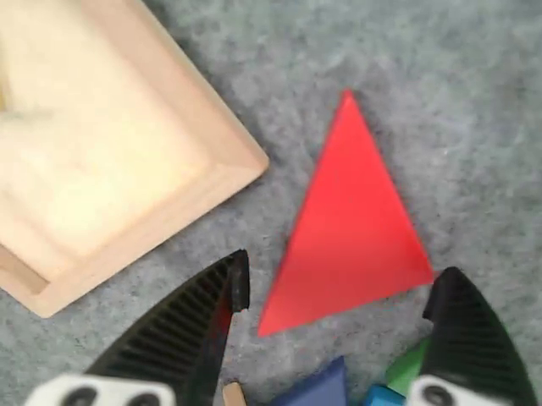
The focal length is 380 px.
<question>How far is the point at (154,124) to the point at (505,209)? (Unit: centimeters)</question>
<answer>Approximately 11.0 cm</answer>
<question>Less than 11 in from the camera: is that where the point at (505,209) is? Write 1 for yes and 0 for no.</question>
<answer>1</answer>
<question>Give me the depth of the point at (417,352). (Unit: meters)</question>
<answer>Approximately 0.148 m</answer>
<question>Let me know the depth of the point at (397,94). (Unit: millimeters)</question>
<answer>Approximately 105 mm</answer>
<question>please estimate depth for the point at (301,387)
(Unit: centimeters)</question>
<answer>Approximately 16.9 cm</answer>
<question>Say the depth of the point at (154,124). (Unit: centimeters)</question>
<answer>Approximately 11.5 cm</answer>
